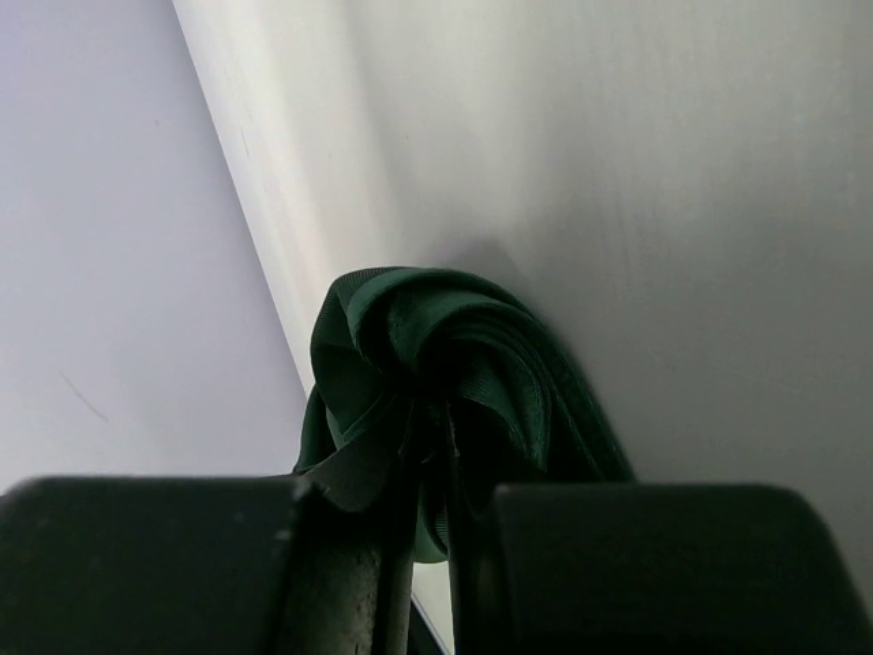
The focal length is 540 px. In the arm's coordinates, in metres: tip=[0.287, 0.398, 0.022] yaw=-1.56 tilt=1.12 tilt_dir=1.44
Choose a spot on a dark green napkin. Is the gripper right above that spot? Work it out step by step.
Dark green napkin: pixel (413, 344)
Spot straight below the gripper: (458, 380)
Offset right in the picture ≈ 0.015 m (as if seen from straight overhead; perspective puts the point's pixel left of the landing spot)
Offset up in the picture ≈ 0.036 m
Picture right, in the arm's axes = (cos(yaw), sin(yaw)) = (cos(-1.56), sin(-1.56)) = (0.011, -1.000)
Picture up, in the arm's axes = (-sin(yaw), cos(yaw)) = (1.000, 0.011)
Move = offset right · picture right + offset up · picture up = 0.015 · (0.011, -1.000) + 0.036 · (1.000, 0.011) = (0.036, -0.015) m
Target = tip + move = (0.287, 0.398) + (0.036, -0.015) = (0.323, 0.383) m
Distance to move = √(0.036² + (-0.015)²) = 0.039 m
Lined up (within 0.02 m)? 0.039 ≥ 0.02, so no
